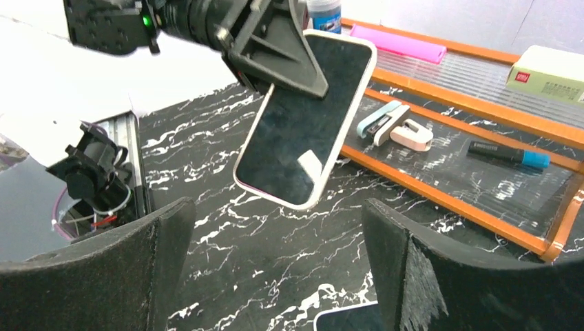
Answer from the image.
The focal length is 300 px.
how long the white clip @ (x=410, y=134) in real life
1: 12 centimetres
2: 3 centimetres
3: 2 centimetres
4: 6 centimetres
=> 4
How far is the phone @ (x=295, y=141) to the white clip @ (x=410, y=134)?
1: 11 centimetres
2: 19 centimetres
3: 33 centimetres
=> 3
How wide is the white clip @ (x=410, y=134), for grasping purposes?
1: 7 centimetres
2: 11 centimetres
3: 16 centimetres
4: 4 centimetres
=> 4
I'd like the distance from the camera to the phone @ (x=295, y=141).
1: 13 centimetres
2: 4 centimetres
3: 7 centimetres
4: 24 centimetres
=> 4
